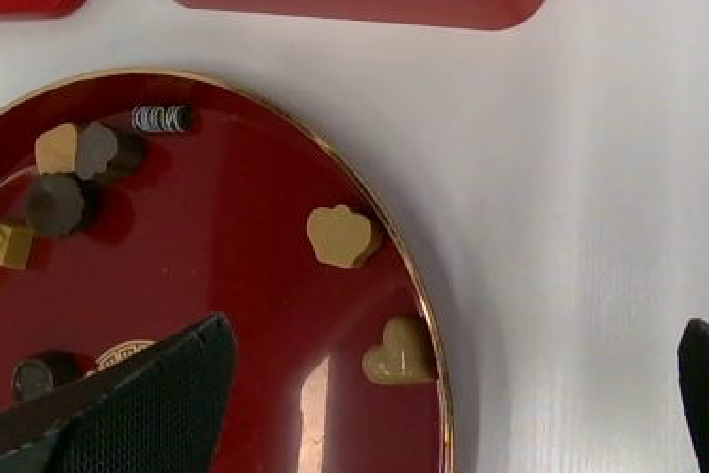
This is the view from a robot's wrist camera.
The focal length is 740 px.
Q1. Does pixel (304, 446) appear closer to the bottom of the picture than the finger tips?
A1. Yes.

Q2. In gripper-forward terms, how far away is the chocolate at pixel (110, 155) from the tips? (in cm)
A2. Roughly 15.2 centimetres.

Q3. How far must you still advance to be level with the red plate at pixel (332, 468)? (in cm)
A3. Close to 4.1 centimetres.

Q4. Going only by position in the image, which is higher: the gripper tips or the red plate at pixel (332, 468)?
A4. In the image, the gripper tips appear higher than the red plate at pixel (332, 468).

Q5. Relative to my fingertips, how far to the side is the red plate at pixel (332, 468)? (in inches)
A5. Just about 2.0 inches to the left.

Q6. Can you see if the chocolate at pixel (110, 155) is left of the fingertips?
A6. yes

